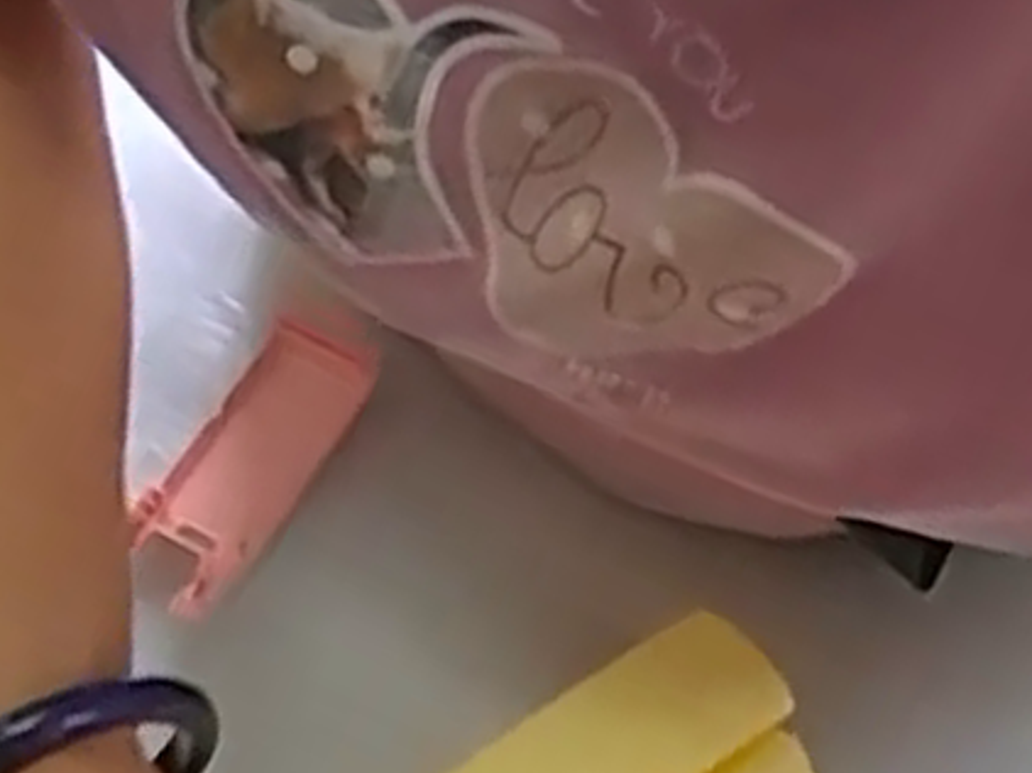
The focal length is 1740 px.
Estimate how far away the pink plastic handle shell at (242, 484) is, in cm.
53.8
